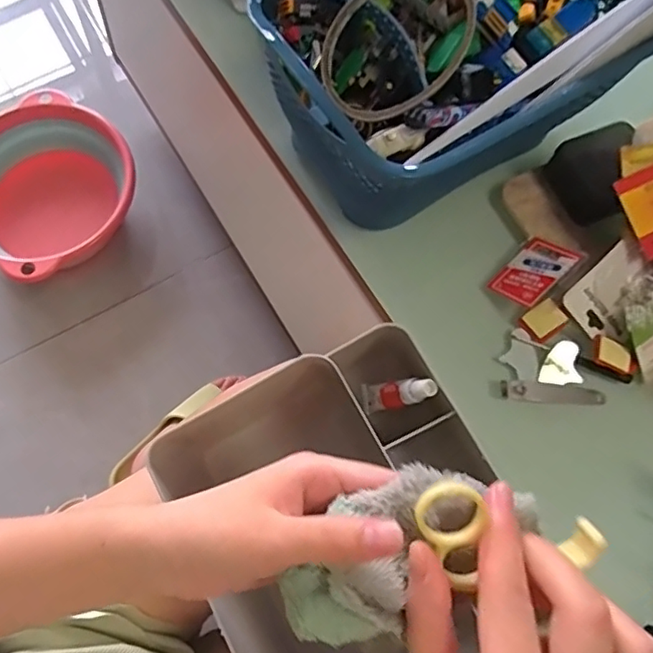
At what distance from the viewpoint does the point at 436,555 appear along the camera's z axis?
8.61 inches

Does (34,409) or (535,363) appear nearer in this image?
(535,363)

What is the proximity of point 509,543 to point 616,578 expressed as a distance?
8.61 inches

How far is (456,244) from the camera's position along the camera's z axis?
44.8 centimetres

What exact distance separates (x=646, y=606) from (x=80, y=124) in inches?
34.16

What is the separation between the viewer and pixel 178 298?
848 mm

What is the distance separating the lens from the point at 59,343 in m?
0.801

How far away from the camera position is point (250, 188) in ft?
2.780

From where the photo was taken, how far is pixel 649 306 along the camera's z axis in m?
0.402

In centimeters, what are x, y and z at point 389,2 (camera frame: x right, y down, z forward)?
(3.5, -20.2, 38.3)

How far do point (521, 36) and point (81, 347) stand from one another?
0.677 m

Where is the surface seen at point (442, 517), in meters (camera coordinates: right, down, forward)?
(0.044, 0.076, 0.230)

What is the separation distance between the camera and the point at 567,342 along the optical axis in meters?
0.417

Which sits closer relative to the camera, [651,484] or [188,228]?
[651,484]

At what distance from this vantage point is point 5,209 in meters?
0.854

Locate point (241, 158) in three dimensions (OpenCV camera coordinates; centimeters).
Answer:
(-13.2, -24.7, 84.6)

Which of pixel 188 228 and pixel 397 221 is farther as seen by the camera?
pixel 188 228

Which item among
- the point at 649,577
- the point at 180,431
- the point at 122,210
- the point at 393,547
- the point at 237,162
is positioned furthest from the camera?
the point at 237,162

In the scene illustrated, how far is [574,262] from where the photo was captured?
41.8cm

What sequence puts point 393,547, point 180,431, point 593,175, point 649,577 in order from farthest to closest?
point 593,175 → point 649,577 → point 180,431 → point 393,547

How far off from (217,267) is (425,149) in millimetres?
550

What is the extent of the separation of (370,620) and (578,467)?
9.57 inches

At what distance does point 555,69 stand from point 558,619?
298mm
